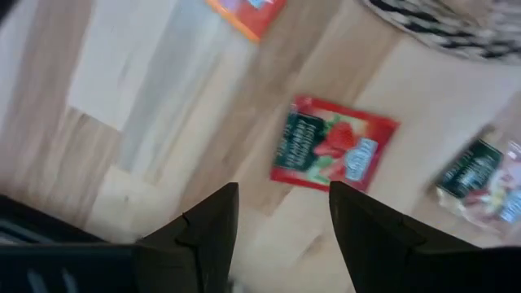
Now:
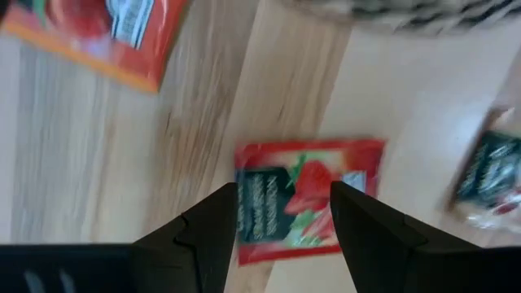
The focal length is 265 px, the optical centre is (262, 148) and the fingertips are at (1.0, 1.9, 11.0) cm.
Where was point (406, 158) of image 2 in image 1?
[411, 142]
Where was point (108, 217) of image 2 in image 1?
[192, 125]
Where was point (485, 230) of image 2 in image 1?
[452, 215]
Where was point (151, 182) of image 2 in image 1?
[230, 105]
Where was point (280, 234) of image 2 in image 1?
[304, 166]
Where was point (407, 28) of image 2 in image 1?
[443, 47]
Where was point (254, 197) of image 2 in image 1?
[296, 133]
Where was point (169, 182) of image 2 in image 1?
[243, 108]
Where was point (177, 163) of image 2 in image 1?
[253, 96]
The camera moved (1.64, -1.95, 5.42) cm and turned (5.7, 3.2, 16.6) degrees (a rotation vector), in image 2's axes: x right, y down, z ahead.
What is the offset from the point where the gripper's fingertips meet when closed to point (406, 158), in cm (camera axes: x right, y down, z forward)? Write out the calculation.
Same point in image 1: (411, 142)
Lens distortion: small
With the camera's turn undone = (411, 142) rotated by (-5.7, -3.2, -16.6) degrees = (388, 129)
Disparity in y = 129 - 158 = -29 px
Pixels from centre = 129 - 148 = -19 px
Depth = (focal length * move down - pixels from centre * move ahead) / disparity = (265 * (-1.95) - (-19) * 5.42) / (-29) = (-516.75 - (-102.98)) / (-29) = -413.77 / (-29) = 14.3 cm
Right of the camera = (x - centre x) * depth / focal length = (406 - 262) * 14.3 / 265 = 7.8 cm
Down from the camera = (y - centre y) * depth / focal length = (158 - 148) * 14.3 / 265 = 0.5 cm
From the fingertips = (right, down, depth) - fingertips = (7.8, 0.5, 14.3) - (1.0, 1.9, 11.0) = (6.8, -1.4, 3.3) cm
Would the fingertips close on that exact spot? no
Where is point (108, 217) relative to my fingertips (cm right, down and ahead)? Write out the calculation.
Same point in image 1: (192, 125)
Lens distortion: small
With the camera's turn undone = (192, 125) rotated by (-5.7, -3.2, -16.6) degrees = (176, 174)
Disparity in x = 176 - 108 = 68 px
Pixels from centre = 176 - 262 = -86 px
Depth = (focal length * move right - pixels from centre * move ahead) / disparity = (265 * 1.64 - (-86) * 5.42) / 68 = (434.6 - (-466.12)) / 68 = 900.72 / 68 = 13.2 cm
Right of the camera = (x - centre x) * depth / focal length = (108 - 262) * 13.2 / 265 = -7.7 cm
Down from the camera = (y - centre y) * depth / focal length = (217 - 148) * 13.2 / 265 = 3.4 cm
From the fingertips = (right, down, depth) - fingertips = (-7.7, 3.4, 13.2) - (1.0, 1.9, 11.0) = (-8.7, 1.5, 2.2) cm
Would the fingertips close on that exact spot? no
